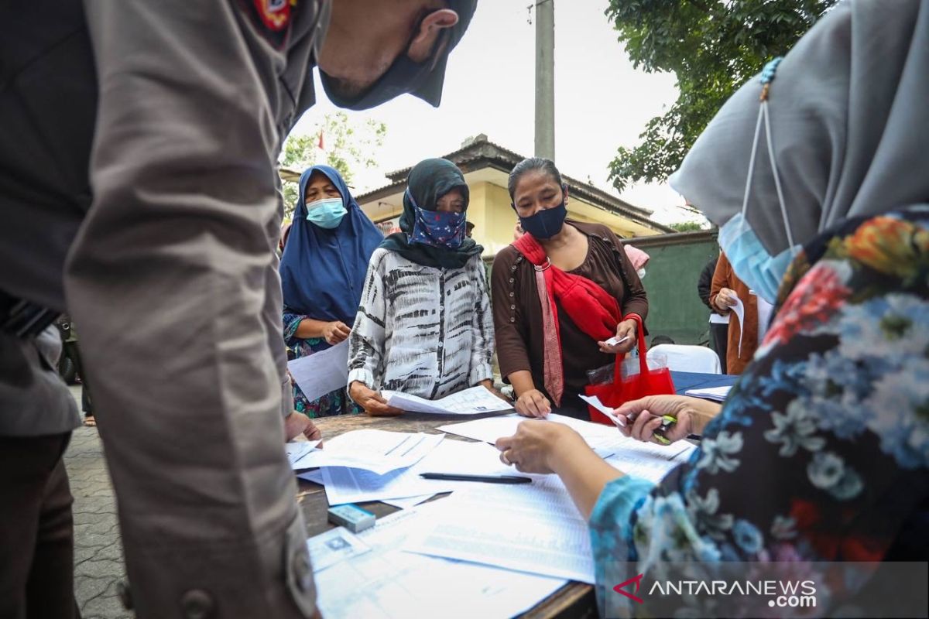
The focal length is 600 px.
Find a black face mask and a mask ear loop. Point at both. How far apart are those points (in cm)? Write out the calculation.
Black face mask: at (391, 77), depth ≈ 66.9 cm
Mask ear loop: at (777, 180), depth ≈ 52.1 cm
Gap in the image plane ≈ 38.2 cm
Depth gap = 66.9 − 52.1 = 14.8 cm
Distance = √(gap in the image plane² + depth gap²) = √(38.2² + 14.8²) = 41.0 cm
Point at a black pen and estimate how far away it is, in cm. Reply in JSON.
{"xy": [478, 478], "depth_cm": 66.4}
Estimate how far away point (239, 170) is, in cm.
35.3
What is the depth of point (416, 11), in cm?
62.7
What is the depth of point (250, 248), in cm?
35.4
